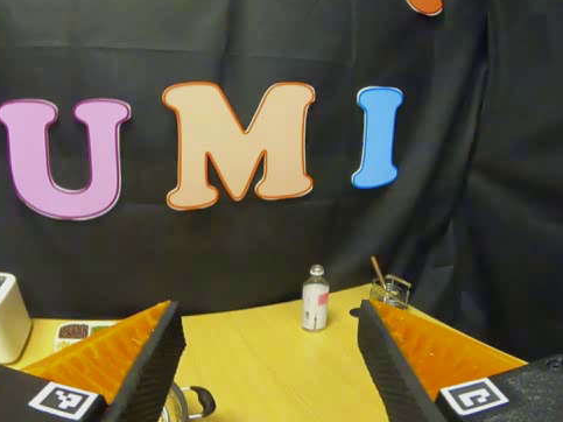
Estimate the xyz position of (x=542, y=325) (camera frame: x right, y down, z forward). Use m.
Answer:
(0.775, 0.439, 0.877)

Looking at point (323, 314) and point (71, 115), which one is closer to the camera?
point (71, 115)

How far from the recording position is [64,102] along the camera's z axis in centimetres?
60.3

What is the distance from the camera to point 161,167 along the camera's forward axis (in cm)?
72.2

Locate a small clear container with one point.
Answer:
(389, 290)

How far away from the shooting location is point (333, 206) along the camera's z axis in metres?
0.917

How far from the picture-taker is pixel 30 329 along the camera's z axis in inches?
26.16

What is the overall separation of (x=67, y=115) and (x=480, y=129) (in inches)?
43.08

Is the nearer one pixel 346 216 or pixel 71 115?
pixel 71 115

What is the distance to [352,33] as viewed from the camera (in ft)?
2.581

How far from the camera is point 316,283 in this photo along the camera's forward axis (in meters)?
0.808

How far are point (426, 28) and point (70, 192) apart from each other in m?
1.018

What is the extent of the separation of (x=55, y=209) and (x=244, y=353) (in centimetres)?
51.0

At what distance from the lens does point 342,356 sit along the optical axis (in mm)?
752

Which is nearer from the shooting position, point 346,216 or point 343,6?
point 343,6

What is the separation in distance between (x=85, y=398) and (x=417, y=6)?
1.085 m

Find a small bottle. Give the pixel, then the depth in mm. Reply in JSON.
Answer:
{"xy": [316, 297], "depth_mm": 807}

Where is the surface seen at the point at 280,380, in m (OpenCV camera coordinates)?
(0.001, 0.379, 0.660)

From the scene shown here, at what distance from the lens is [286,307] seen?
95.1 centimetres

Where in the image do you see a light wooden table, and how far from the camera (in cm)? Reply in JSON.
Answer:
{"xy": [280, 400], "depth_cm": 59.5}

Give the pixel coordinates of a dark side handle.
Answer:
[203, 398]
